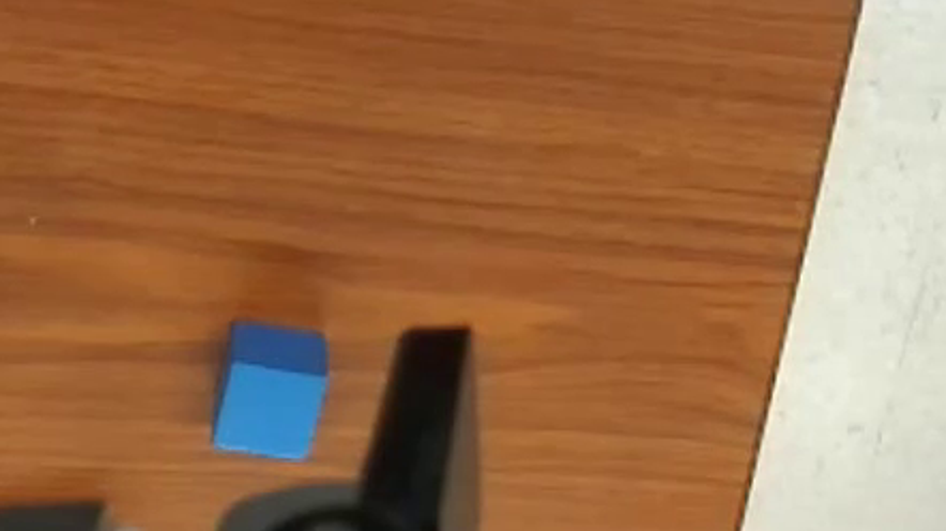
With the gripper opened to 0.07 m, will the blue cube fit between the fingers?
=> yep
Could you estimate how far the wood-grained table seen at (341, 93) is from the camera in m?
=> ~0.46 m
Please tell me the depth of the blue cube as seen from the camera. Report lengths in m.
=> ~0.46 m
